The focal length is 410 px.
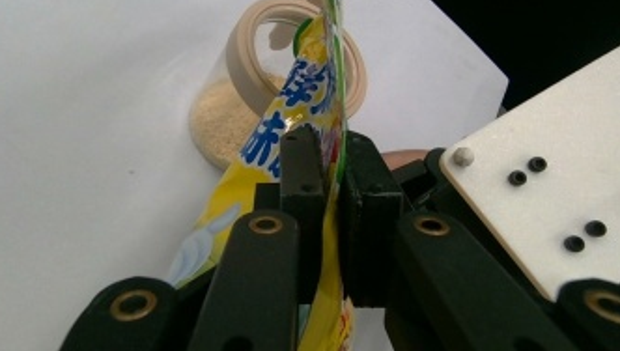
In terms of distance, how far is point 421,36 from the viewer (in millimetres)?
437

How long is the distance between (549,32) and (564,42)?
37 millimetres

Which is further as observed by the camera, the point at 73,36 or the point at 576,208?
the point at 73,36

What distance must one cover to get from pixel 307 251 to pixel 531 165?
0.236 feet

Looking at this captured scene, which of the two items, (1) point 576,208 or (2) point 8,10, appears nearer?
(1) point 576,208

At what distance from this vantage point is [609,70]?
0.12 meters

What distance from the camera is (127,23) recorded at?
0.27 m

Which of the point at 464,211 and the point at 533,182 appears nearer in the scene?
the point at 533,182

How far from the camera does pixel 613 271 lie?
0.362 feet

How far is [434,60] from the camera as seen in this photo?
43.4 cm

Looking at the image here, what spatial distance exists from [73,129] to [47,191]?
0.04 meters

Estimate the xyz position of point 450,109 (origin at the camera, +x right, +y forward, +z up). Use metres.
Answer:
(0.143, 0.421, 0.068)

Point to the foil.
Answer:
[333,213]

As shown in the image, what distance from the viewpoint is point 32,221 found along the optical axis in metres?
0.20

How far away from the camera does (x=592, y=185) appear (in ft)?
0.38

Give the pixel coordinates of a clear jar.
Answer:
(236,116)

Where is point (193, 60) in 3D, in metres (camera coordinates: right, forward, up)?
(-0.085, 0.286, 0.084)

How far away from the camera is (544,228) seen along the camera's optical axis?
0.373 ft

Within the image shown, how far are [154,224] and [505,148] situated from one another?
194 millimetres
